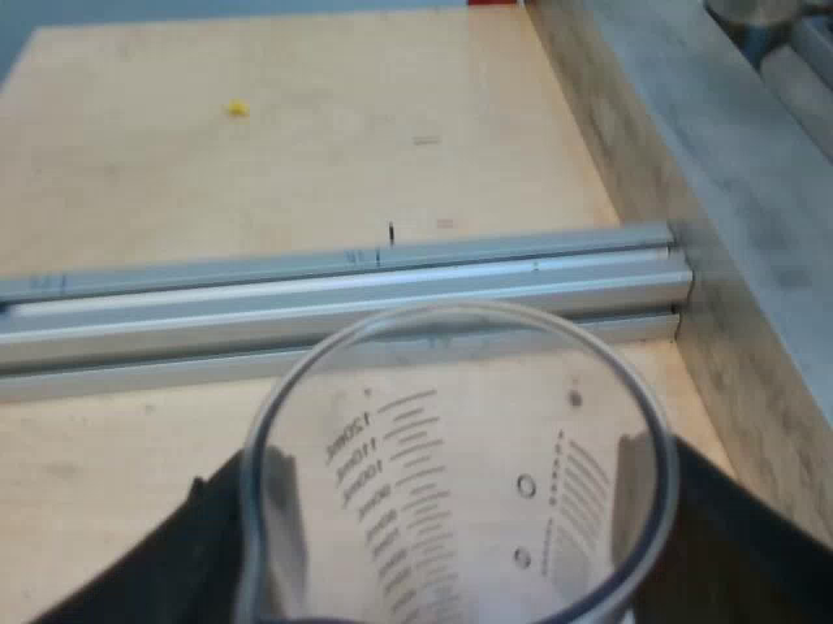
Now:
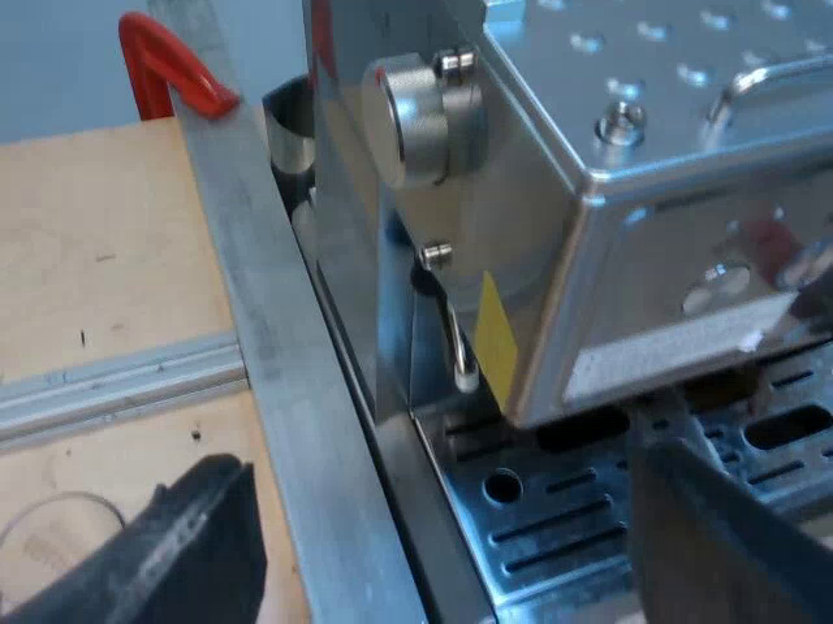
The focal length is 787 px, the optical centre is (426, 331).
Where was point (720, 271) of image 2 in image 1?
out of view
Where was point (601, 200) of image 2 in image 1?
out of view
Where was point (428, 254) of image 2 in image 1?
out of view
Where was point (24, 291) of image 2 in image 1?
[309, 167]
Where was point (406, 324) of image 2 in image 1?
out of view
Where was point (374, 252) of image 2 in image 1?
out of view
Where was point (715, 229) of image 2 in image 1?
out of view
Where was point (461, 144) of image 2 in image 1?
out of view
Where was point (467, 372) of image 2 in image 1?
out of view
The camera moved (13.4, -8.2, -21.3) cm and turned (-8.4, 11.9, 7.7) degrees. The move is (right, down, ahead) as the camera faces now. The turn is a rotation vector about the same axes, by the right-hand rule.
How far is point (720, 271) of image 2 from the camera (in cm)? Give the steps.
Match in image 1: out of view, so can't triangulate
Depth: about 19.7 cm
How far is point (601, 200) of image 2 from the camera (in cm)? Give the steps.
Match in image 1: out of view, so can't triangulate
Depth: about 15.9 cm
